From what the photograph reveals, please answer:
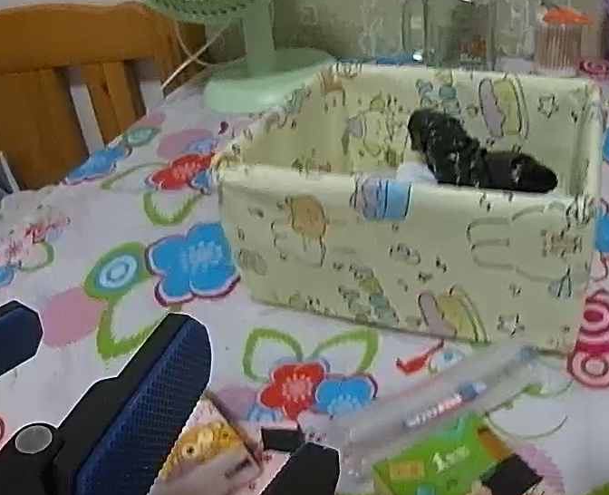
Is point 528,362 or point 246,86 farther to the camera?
point 246,86

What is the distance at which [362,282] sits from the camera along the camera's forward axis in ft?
0.947

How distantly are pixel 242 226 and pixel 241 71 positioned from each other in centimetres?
41.4

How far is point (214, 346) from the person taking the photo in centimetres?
32.6

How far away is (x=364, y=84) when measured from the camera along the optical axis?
1.261 ft

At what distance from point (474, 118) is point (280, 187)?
0.165 m

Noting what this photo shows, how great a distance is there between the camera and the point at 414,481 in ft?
0.676

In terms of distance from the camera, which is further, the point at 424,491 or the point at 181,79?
the point at 181,79

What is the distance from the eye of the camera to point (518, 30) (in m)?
0.623

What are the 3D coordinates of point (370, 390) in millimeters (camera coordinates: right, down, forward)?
(31, 73, 280)

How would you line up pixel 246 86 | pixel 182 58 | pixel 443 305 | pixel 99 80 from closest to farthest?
pixel 443 305 < pixel 246 86 < pixel 182 58 < pixel 99 80

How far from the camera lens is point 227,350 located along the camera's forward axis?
1.056 feet

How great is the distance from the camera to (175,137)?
0.580m

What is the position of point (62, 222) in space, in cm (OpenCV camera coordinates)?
(-22.0, -1.5, 47.1)

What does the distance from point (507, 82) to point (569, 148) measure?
6.2cm

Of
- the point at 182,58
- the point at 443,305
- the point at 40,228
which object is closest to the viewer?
the point at 443,305

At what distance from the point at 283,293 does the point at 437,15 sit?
34.8 cm

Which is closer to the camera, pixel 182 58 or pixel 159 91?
pixel 182 58

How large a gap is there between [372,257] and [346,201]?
34 millimetres

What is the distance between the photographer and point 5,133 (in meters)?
0.994

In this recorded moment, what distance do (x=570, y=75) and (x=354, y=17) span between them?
0.291 m

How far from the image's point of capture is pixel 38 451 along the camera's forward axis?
0.259ft

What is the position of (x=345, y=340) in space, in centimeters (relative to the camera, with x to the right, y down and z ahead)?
(2.2, 5.2, 31.1)
